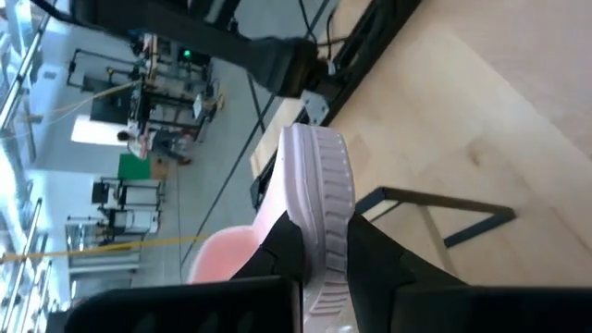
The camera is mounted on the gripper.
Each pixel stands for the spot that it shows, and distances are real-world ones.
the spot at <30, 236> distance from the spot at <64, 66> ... 2.68 meters
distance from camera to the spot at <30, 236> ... 4.54 meters
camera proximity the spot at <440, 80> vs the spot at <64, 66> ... the spot at <440, 80>
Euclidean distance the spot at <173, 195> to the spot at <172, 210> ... 0.26 meters
